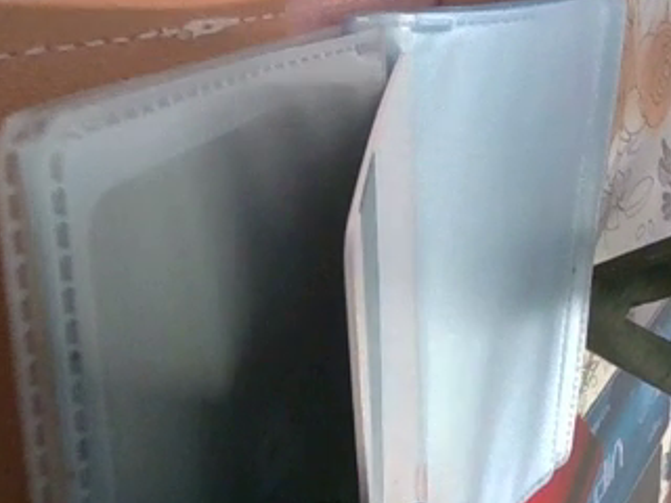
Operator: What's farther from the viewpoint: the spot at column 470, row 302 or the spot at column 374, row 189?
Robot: the spot at column 470, row 302
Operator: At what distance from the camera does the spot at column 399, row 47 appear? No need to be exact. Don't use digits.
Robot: four inches
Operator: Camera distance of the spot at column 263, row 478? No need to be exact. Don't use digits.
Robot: four inches
